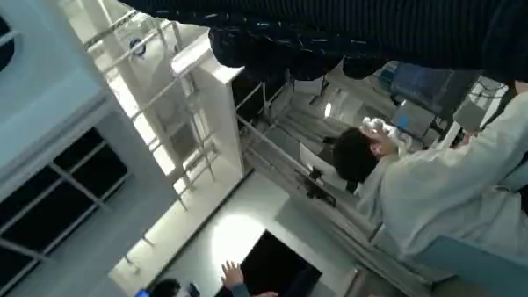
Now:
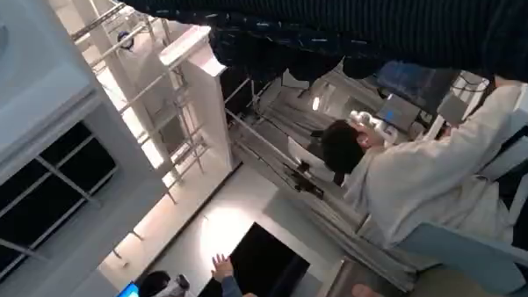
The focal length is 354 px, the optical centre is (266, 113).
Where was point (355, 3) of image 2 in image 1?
on the gripper
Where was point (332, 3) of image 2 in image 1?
on the gripper
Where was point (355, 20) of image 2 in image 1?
on the gripper
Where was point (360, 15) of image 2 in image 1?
on the gripper
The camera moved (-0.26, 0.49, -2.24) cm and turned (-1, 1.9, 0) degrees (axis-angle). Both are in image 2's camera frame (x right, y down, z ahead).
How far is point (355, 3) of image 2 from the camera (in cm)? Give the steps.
In image 1: it moves with the camera, so can't triangulate
Estimated depth ≈ 6.2 cm
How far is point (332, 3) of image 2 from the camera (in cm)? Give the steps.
In image 1: it moves with the camera, so can't triangulate
Estimated depth ≈ 6.4 cm
